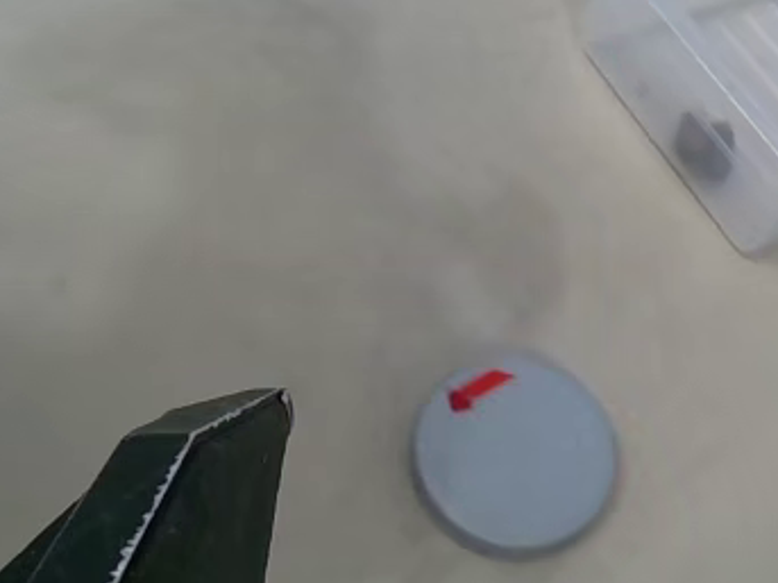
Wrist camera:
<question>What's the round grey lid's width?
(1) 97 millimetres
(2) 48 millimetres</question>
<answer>2</answer>
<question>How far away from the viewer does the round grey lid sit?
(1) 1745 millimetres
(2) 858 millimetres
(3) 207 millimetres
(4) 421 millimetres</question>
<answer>3</answer>
